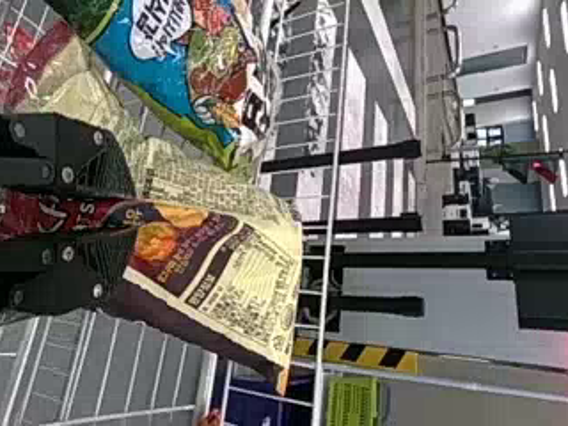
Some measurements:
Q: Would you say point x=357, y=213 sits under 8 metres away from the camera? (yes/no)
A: Yes.
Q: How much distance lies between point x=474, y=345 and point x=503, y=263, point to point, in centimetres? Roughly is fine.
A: About 80 centimetres.
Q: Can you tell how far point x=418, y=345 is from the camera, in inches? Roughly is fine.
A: About 70 inches.
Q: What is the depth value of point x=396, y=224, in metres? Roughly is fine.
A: About 1.42 metres.
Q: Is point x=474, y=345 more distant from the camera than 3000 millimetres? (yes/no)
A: No.
